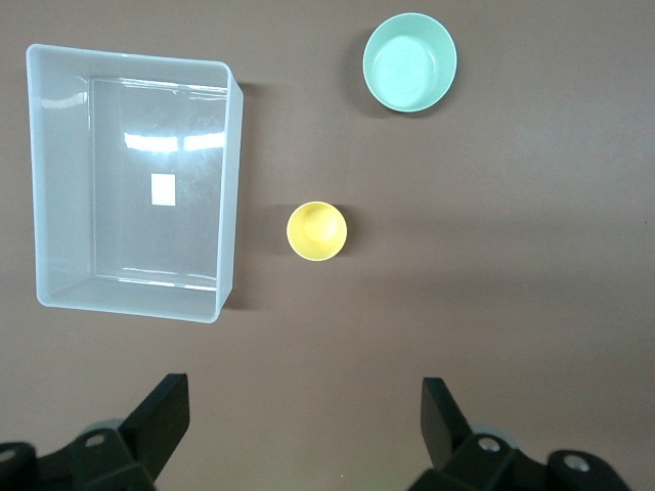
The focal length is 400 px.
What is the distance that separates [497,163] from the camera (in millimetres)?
568

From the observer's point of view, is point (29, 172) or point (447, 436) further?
point (29, 172)

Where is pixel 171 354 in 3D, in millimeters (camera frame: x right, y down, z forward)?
(-254, 167, 629)

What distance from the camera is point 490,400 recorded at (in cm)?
63.2

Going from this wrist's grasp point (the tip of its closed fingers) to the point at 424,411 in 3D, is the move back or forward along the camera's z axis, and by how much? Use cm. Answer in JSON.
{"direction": "back", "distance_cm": 2.0}

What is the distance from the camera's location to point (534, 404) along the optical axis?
63.3cm

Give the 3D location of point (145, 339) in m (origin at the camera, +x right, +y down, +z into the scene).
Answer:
(-0.293, 0.141, 0.625)

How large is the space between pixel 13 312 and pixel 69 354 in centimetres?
10.6

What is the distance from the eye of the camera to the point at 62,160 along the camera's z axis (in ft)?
1.738

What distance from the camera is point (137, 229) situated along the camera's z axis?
595 millimetres

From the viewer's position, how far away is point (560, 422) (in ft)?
2.091

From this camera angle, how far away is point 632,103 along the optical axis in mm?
551

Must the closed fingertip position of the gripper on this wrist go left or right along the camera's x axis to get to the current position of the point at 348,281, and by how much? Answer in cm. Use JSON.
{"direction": "right", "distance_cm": 3.7}

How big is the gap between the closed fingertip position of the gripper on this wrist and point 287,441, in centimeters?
55.4

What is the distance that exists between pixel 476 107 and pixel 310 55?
0.244 m

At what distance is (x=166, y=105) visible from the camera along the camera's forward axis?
56.3 cm

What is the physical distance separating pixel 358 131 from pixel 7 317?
0.619 metres

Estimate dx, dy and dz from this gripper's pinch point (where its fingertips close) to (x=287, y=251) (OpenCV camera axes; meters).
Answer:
(-0.055, -0.060, 0.433)

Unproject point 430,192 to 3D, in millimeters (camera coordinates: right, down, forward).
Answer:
(145, -83, 578)

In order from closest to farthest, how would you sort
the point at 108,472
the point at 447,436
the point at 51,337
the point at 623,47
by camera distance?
the point at 108,472, the point at 447,436, the point at 623,47, the point at 51,337

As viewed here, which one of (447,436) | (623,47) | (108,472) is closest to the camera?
(108,472)

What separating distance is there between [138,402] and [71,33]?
563 millimetres

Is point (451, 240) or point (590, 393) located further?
point (590, 393)

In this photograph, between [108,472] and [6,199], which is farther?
[6,199]

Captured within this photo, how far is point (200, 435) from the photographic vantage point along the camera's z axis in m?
0.653

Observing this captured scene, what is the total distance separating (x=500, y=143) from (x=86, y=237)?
0.625 metres

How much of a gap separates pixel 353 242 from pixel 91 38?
46.8 cm
